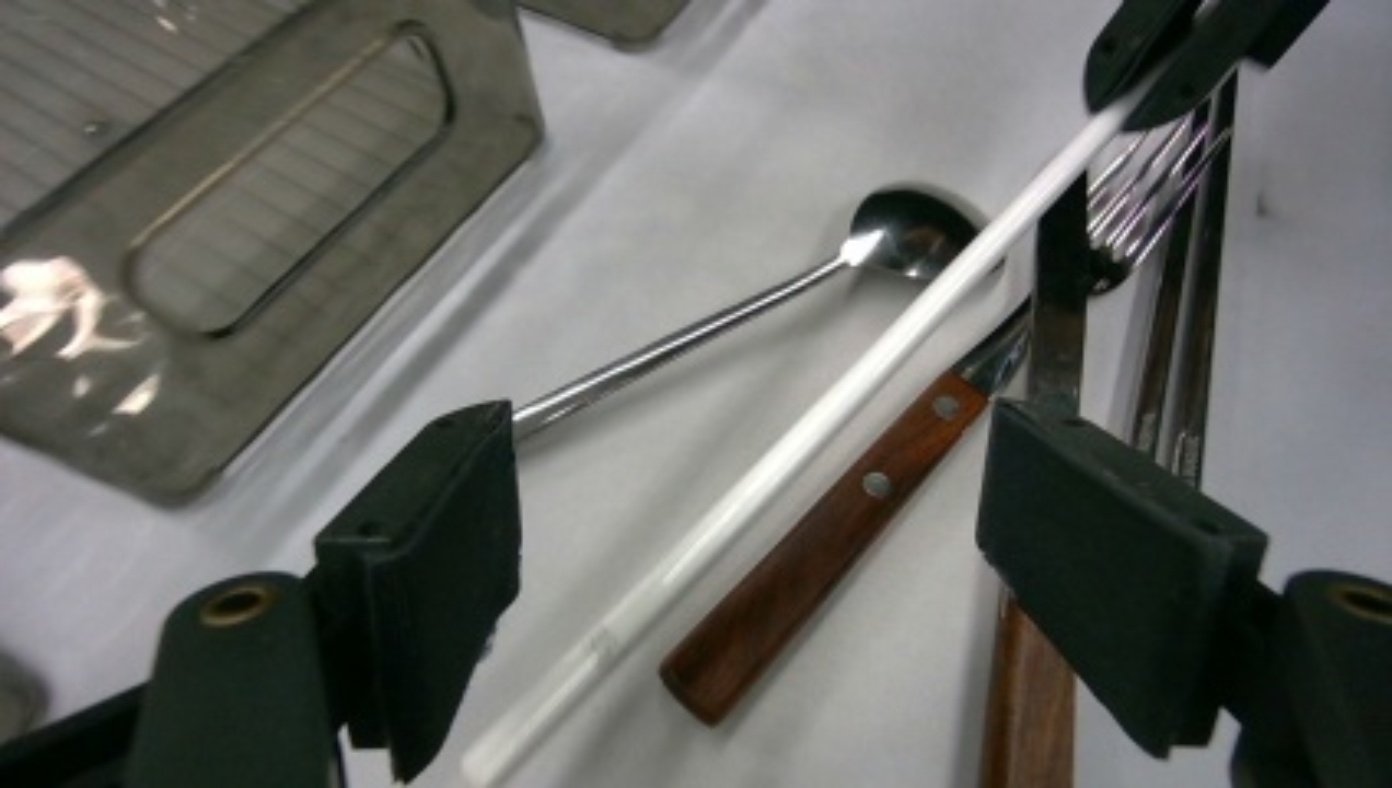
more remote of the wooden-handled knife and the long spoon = long spoon
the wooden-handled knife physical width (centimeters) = 1.4
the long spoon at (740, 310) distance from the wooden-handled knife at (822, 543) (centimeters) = 6.5
